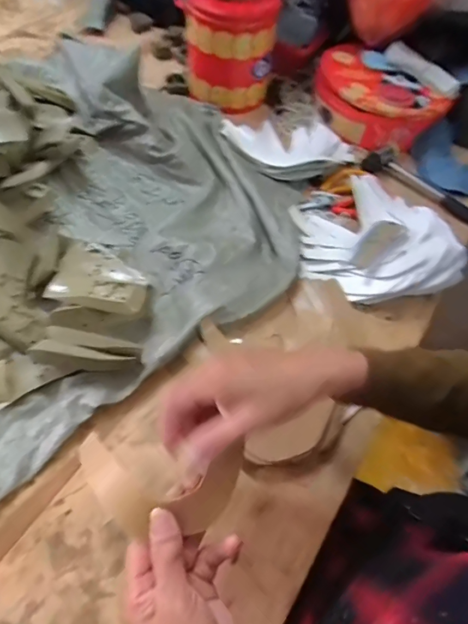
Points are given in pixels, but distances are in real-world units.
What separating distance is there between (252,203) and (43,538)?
0.471 meters

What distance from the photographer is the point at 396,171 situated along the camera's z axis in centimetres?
69.6

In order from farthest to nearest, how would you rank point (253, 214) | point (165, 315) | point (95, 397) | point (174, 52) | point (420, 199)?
point (174, 52), point (420, 199), point (253, 214), point (165, 315), point (95, 397)

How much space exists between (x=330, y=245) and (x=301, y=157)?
19.6 centimetres

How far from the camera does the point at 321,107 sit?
2.461ft

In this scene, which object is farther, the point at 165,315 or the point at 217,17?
the point at 217,17

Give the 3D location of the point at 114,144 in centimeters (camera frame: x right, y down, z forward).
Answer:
(-19.5, -27.2, 66.7)

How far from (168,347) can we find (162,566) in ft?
0.776

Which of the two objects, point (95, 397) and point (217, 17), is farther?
point (217, 17)

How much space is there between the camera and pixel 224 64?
71.0 centimetres

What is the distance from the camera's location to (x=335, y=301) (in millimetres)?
546

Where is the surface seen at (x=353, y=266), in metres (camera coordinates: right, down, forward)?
(0.159, -0.061, 0.556)

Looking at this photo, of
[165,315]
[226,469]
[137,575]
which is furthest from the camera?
[165,315]

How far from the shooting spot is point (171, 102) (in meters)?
0.735

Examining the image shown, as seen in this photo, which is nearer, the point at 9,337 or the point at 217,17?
the point at 9,337

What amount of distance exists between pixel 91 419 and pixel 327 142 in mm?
552

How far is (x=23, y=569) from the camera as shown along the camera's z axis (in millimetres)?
374

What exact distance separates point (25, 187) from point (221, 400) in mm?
471

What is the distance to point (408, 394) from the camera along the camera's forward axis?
13.21 inches

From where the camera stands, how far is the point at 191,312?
0.497m

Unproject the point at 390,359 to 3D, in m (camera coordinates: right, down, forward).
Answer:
(0.119, 0.036, 0.320)

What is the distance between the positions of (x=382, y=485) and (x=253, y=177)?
36.27 inches

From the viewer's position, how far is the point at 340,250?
58.2cm
